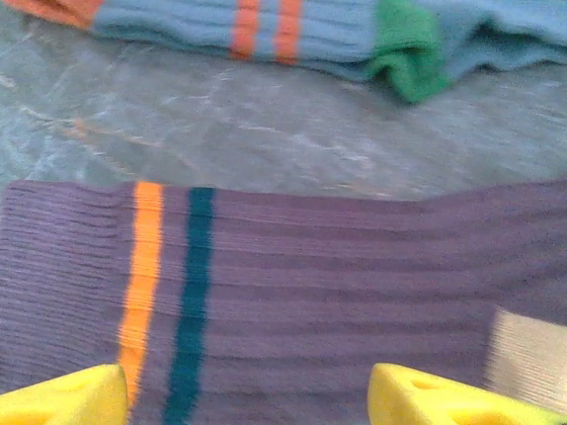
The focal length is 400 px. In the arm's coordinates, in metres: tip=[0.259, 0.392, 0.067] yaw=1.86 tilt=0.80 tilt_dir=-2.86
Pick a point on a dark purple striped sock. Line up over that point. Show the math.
Dark purple striped sock: pixel (324, 300)
Spot straight below the gripper: (246, 381)
Error right in the image ≈ 0.028 m
Error up in the image ≈ 0.029 m
Image right, in the arm's axes = (cos(yaw), sin(yaw)) = (cos(1.86), sin(1.86)) = (-0.285, 0.958)
Image up, in the arm's axes = (-sin(yaw), cos(yaw)) = (-0.958, -0.285)
Move = error right · image right + error up · image up = 0.028 · (-0.285, 0.958) + 0.029 · (-0.958, -0.285) = (-0.036, 0.019) m
New position = tip + move = (0.259, 0.392) + (-0.036, 0.019) = (0.223, 0.411) m
Length of the move = √((-0.036)² + 0.019²) = 0.041 m
Already lined up (within 0.02 m)? 0.041 ≥ 0.02, so no
